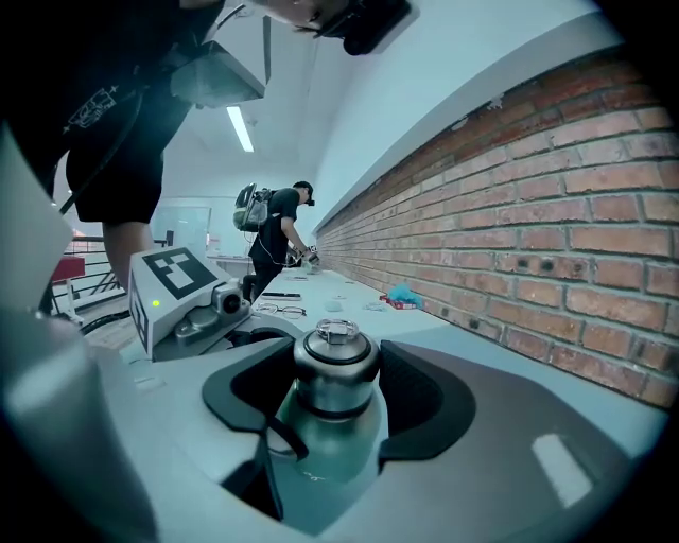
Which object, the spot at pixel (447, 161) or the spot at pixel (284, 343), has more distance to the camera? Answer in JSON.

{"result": "spot at pixel (447, 161)"}

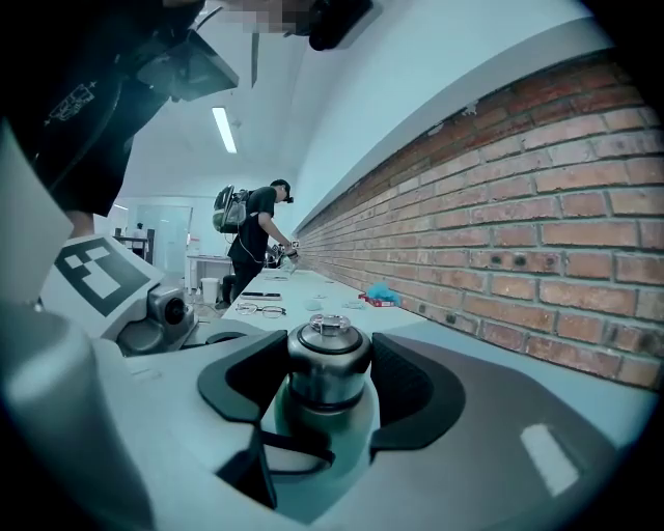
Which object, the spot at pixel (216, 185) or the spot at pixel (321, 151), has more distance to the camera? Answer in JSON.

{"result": "spot at pixel (216, 185)"}

